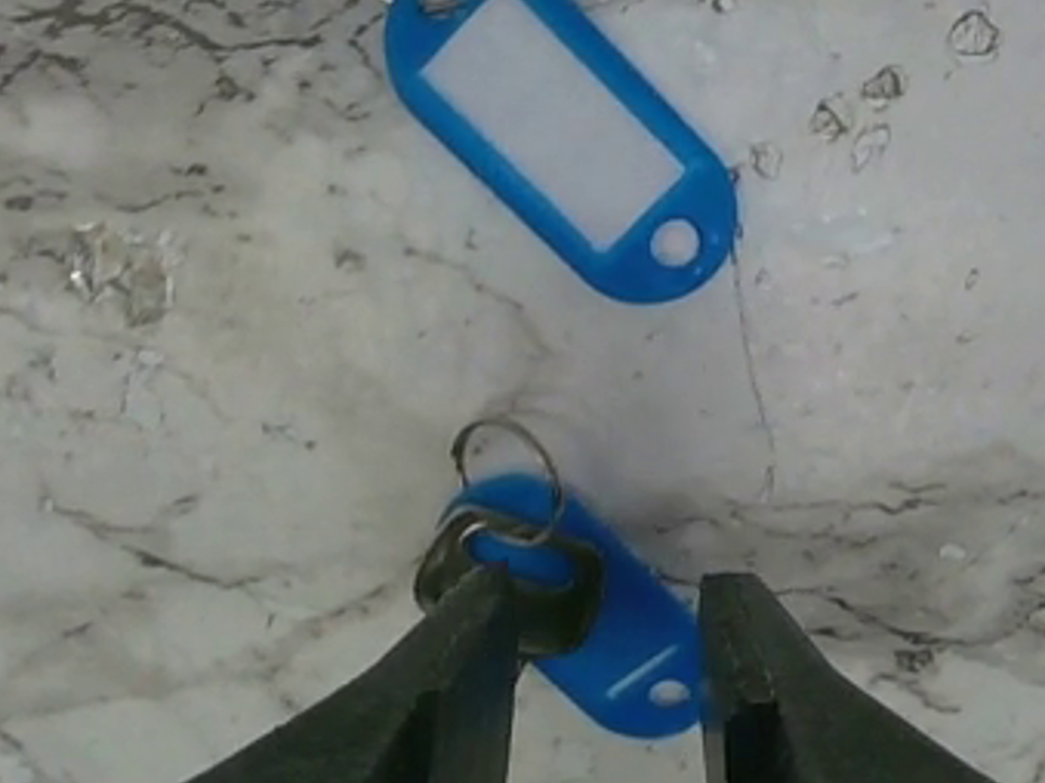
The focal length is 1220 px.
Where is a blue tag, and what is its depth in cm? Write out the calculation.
Location: (516, 81)
Endpoints: (494, 192), (627, 59)
Size in the image = √((627 - 494)² + (192 - 59)²) = 188 px
Actual size ≈ 2.2 cm
Depth = focal length · actual size / size in the image = 1220 · 2.2 / 188 = 14.3 cm
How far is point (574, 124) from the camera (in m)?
0.142
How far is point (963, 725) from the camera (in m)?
0.181
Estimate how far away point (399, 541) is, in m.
0.164
